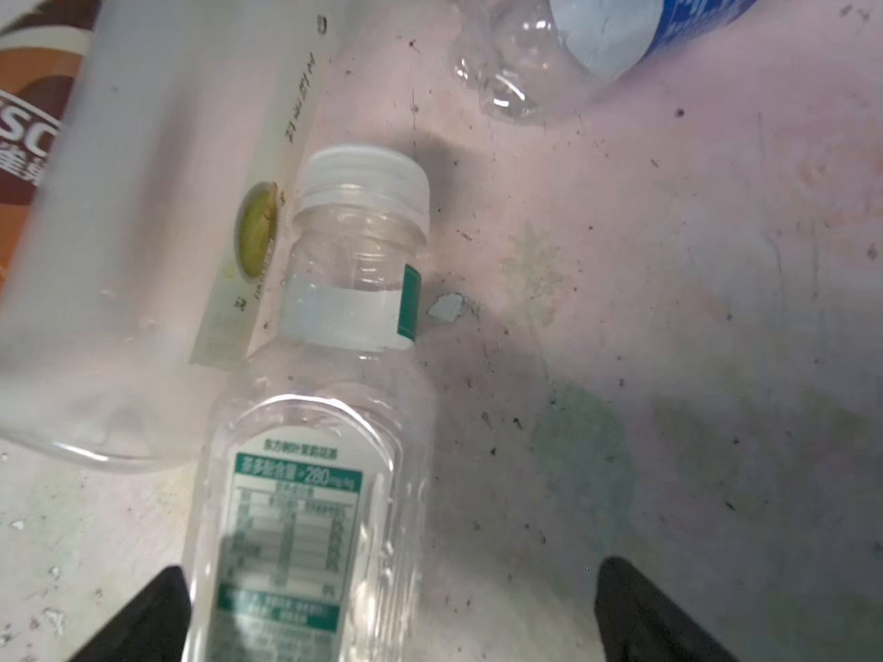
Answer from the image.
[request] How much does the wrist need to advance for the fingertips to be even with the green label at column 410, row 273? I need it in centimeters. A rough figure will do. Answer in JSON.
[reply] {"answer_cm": 6}
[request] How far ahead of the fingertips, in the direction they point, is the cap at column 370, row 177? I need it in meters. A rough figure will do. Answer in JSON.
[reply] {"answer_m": 0.07}
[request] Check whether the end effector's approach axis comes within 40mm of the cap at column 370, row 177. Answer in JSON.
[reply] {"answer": false}
